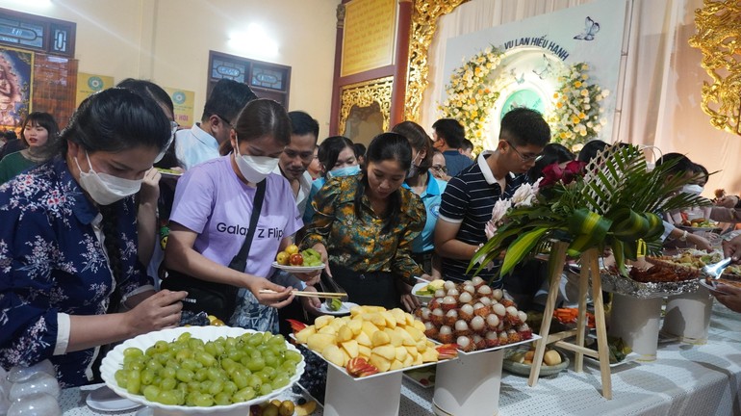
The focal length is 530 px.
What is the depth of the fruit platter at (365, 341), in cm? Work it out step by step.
Edge pixels: (294, 333), (457, 353)
True span ~ 32.9 cm
Apparent span = sqrt((457 - 294)**2 + (353 - 333)**2) = 164 px
Depth = focal length * true span / apparent span = 530 * 32.9 / 164 = 106.3 cm
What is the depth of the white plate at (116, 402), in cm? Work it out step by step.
Edge pixels: (85, 399), (141, 405)
True span ~ 11.6 cm
Apparent span = sqrt((141 - 85)**2 + (405 - 399)**2) = 56 px
Depth = focal length * true span / apparent span = 530 * 11.6 / 56 = 109.8 cm
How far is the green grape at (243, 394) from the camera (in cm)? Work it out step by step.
Edge pixels: (232, 401), (254, 390)
True span ~ 3.9 cm
Apparent span = sqrt((254 - 232)**2 + (401 - 390)**2) = 25 px
Depth = focal length * true span / apparent span = 530 * 3.9 / 25 = 82.7 cm
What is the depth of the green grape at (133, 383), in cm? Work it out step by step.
Edge pixels: (134, 369), (133, 394)
True span ~ 3.9 cm
Apparent span = sqrt((134 - 133)**2 + (394 - 369)**2) = 25 px
Depth = focal length * true span / apparent span = 530 * 3.9 / 25 = 82.7 cm
